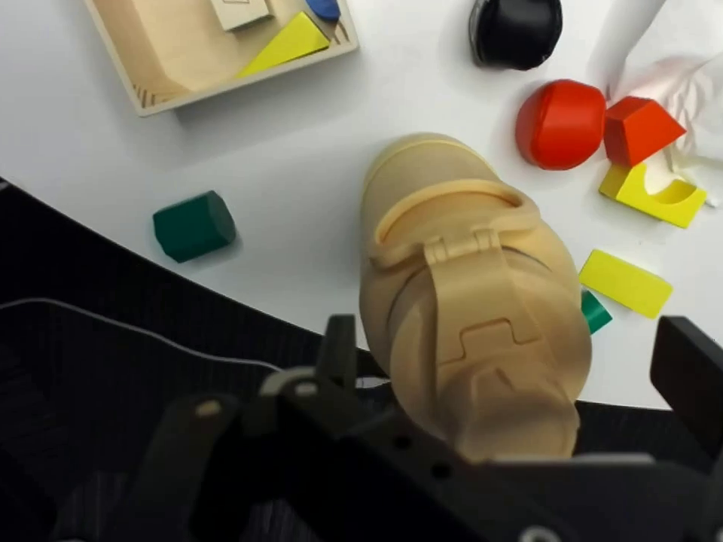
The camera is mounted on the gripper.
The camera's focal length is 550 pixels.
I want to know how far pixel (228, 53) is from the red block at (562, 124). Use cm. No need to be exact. My estimate is 22 cm.
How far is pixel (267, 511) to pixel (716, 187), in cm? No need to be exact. That's roughly 143 cm.
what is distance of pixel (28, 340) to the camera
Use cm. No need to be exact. It's about 137 cm away.
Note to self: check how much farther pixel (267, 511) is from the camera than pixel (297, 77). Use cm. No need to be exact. Pixel (267, 511) is farther by 115 cm.
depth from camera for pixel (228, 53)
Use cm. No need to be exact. Depth: 37 cm.
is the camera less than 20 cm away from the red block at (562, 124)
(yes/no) No.
